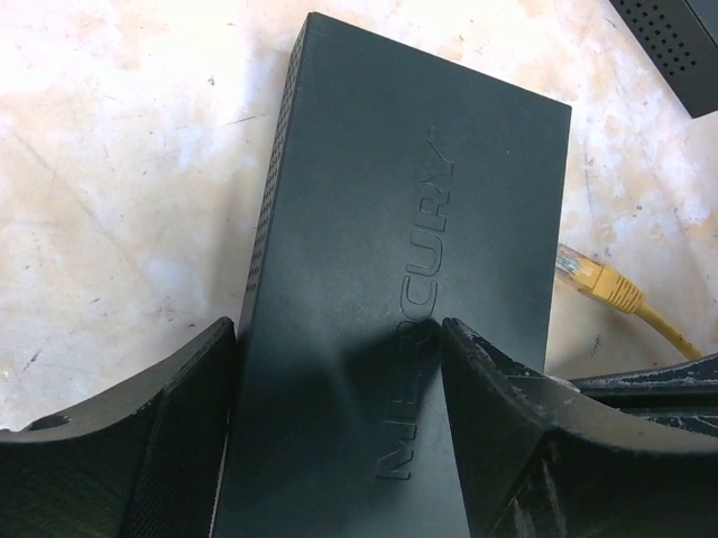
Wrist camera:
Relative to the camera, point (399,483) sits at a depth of 5.6 inches.
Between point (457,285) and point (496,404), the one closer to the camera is point (496,404).
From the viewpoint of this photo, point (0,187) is 5.3 inches away.
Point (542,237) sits 6.4 inches from the camera.
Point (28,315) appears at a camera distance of 5.3 inches.
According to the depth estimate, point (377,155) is 5.8 inches from the camera.
